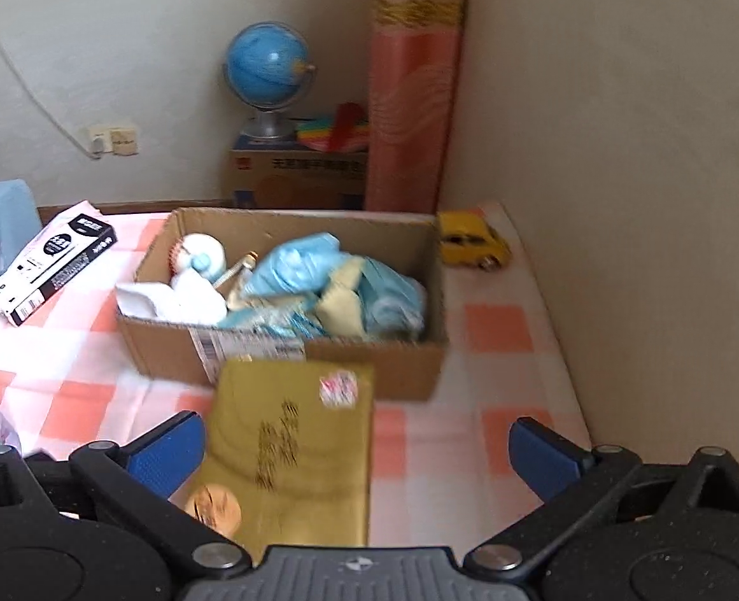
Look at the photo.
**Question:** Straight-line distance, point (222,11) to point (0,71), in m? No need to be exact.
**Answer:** approx 0.76m

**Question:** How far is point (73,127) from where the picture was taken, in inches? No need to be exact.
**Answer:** Estimated at 46in.

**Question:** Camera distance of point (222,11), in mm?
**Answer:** Somewhere near 1009mm.

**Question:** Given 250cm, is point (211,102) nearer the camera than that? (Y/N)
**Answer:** Y

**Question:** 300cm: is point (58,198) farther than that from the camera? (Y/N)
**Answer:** N

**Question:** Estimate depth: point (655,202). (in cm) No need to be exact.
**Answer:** Looks like 26cm.

